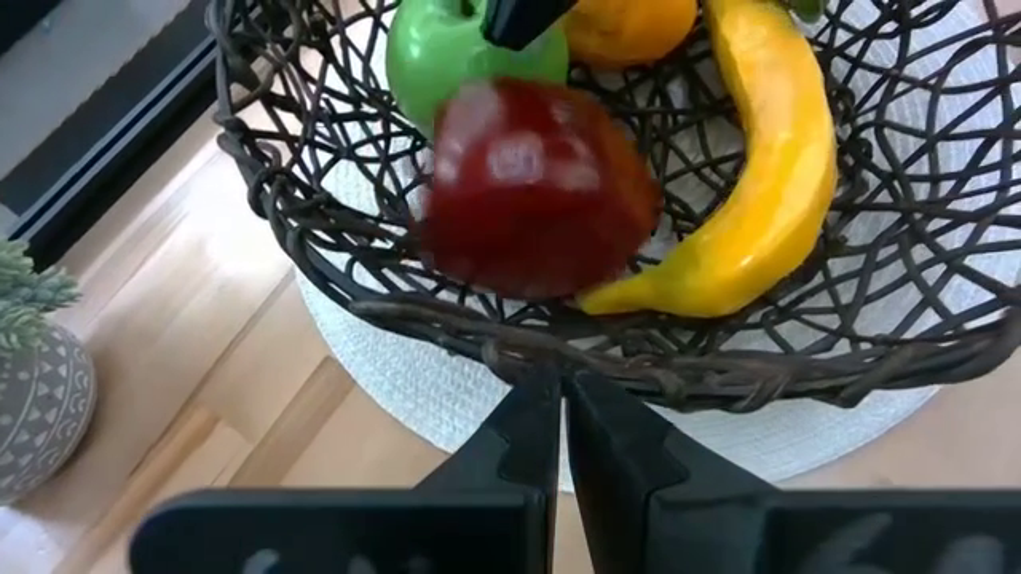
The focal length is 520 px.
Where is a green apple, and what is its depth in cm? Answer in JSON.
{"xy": [441, 55], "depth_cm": 20.2}
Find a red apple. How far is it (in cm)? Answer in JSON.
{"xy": [544, 200], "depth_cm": 15.8}
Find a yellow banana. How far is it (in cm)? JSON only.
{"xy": [731, 260], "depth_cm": 18.4}
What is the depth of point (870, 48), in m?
0.26
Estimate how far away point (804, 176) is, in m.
0.19
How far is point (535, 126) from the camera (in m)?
0.16
